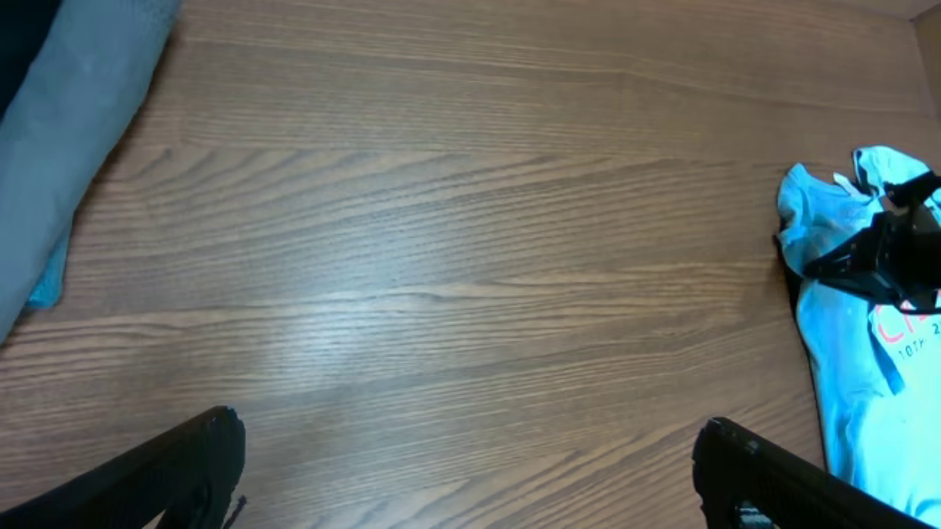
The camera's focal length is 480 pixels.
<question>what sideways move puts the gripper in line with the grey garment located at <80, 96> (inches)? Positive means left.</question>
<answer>+9.2</answer>
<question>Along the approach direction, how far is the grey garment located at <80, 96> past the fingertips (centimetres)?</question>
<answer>22.6</answer>
